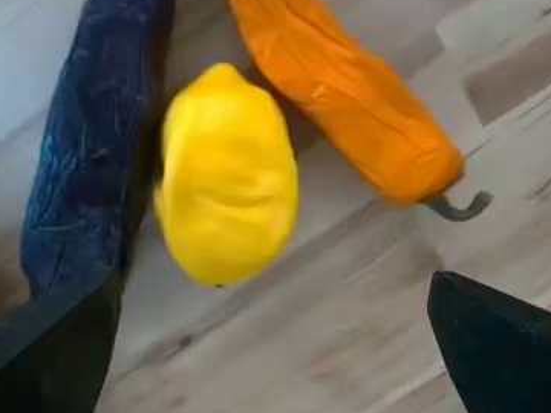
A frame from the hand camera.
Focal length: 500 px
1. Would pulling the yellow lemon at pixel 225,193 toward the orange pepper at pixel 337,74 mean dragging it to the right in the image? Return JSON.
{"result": "yes"}
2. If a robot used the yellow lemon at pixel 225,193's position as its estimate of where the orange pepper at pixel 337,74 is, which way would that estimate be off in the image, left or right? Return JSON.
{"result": "left"}
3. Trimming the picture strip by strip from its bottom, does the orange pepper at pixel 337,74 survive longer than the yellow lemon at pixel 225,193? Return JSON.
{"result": "yes"}
